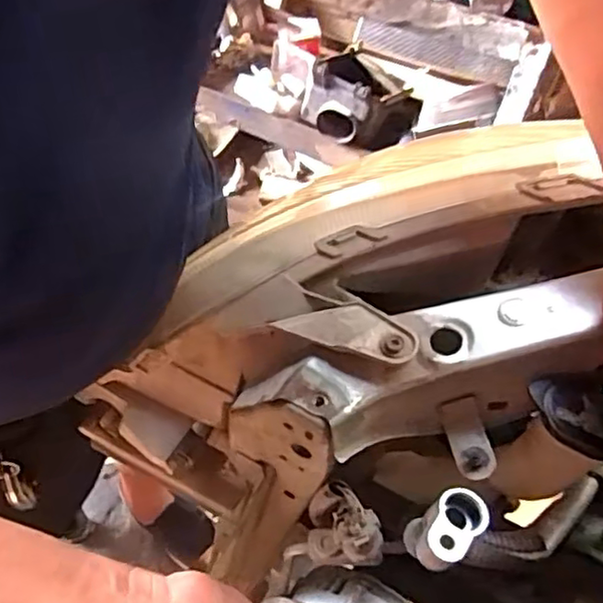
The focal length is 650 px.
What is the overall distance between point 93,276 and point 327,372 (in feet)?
0.491

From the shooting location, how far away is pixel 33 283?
0.978ft

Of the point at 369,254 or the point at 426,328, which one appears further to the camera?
the point at 369,254

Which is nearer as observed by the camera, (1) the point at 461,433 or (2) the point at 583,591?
(1) the point at 461,433

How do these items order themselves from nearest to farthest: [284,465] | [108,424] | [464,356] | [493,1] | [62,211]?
[62,211], [464,356], [284,465], [108,424], [493,1]

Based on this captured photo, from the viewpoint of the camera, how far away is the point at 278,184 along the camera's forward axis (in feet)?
6.301

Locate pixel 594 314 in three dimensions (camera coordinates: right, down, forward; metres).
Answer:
(0.161, 0.011, 0.382)

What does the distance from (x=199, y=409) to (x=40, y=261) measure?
230mm

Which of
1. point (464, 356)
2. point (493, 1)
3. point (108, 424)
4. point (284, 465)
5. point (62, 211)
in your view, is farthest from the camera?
point (493, 1)

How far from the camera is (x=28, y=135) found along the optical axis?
0.240m

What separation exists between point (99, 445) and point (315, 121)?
1053 millimetres

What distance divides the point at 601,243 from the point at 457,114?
2.971 ft

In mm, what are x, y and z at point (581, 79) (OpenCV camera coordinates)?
(148, -115, 388)

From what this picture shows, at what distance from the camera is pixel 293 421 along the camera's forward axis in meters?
0.380

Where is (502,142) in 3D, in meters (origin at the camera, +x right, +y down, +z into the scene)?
(0.131, -0.101, 0.468)

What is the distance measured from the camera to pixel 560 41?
1.281 ft

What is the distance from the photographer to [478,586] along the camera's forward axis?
1.749ft

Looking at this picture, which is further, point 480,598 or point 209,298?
point 480,598

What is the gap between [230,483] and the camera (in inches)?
19.12

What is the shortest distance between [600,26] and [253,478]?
340 millimetres

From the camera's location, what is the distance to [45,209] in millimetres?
261

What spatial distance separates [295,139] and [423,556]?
1.262 metres

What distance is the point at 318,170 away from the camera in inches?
74.63
